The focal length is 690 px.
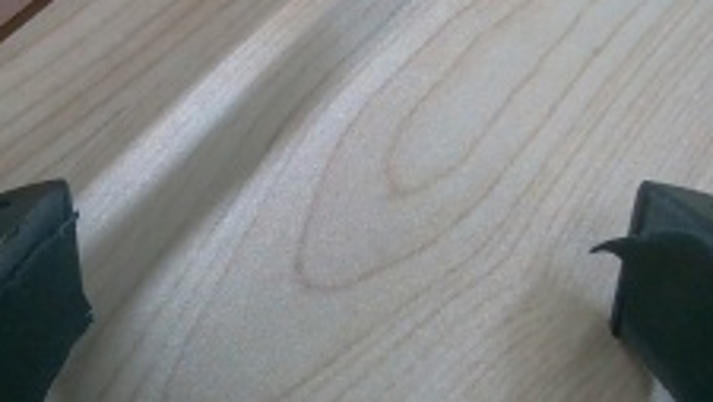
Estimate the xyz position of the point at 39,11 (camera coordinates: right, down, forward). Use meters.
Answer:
(-0.058, -0.035, 0.123)

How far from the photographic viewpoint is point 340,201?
10.9 cm

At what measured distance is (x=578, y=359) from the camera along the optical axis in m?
0.101

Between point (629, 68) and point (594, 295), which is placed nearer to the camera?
point (594, 295)

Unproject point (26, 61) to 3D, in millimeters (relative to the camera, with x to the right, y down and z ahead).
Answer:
(-58, -25, 117)

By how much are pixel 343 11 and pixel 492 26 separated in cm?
2.7

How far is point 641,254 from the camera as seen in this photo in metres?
0.089

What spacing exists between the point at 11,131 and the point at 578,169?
9.4 cm

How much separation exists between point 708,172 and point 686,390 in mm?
48

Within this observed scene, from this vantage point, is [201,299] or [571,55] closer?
[201,299]

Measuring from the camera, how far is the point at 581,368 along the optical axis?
10.0 centimetres

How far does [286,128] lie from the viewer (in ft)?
0.377

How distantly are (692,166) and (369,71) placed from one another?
55 millimetres

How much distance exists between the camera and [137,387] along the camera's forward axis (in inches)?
3.67

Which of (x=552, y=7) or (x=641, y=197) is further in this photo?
(x=552, y=7)

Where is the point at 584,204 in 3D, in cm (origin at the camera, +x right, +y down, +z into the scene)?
(3.6, 0.1, 11.3)

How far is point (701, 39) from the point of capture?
0.130 meters

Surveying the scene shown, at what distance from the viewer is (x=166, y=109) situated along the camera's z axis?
115 millimetres

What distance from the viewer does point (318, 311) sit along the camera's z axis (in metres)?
0.101

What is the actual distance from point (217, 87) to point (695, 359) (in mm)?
82
